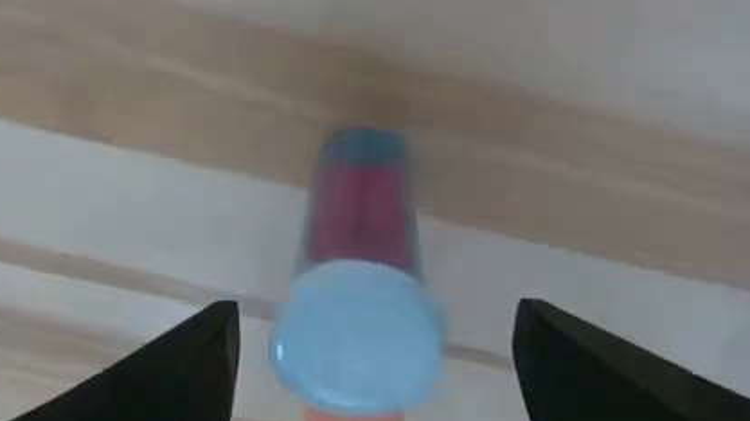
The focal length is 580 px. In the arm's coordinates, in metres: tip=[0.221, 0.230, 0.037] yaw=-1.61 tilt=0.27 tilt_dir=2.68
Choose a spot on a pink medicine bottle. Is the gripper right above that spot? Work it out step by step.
Pink medicine bottle: pixel (357, 288)
Where the gripper would land: (379, 322)
Gap right in the image ≈ -0.004 m
Gap up in the image ≈ 0.021 m
Image right, in the arm's axes = (cos(yaw), sin(yaw)) = (cos(-1.61), sin(-1.61)) = (-0.039, -0.999)
Image up, in the arm's axes = (-sin(yaw), cos(yaw)) = (0.999, -0.039)
Move = gap right × image right + gap up × image up = -0.004 × (-0.039, -0.999) + 0.021 × (0.999, -0.039) = (0.021, 0.003) m
Target = tip + move = (0.221, 0.230) + (0.021, 0.003) = (0.242, 0.233) m
Length of the move = √(0.021² + 0.003²) = 0.021 m
Lined up (within 0.02 m)? 0.021 ≥ 0.02, so no
